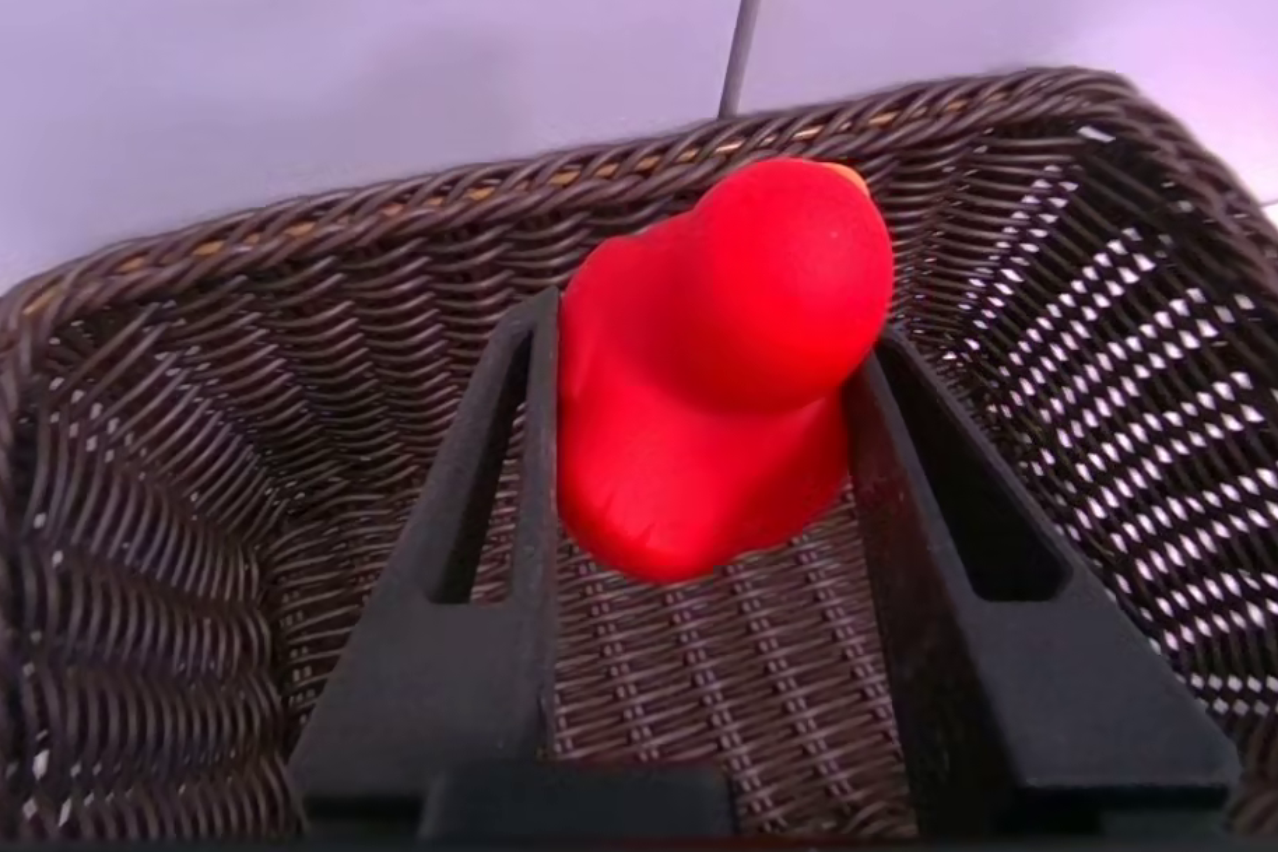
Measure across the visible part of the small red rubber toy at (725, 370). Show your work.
Actual span ≈ 3.2 cm
Endpoints: (561, 363), (849, 376)
Span in the image = sqrt((849 - 561)^2 + (376 - 363)^2) = 288 px
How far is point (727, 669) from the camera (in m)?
0.251
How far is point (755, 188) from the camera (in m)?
0.089
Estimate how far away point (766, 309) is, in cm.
8.7
